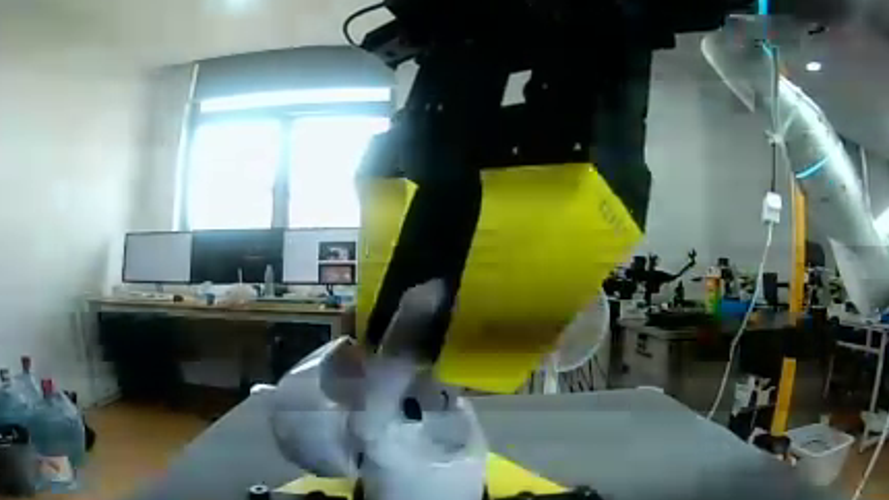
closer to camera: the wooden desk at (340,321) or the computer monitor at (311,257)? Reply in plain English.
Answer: The wooden desk is nearer.
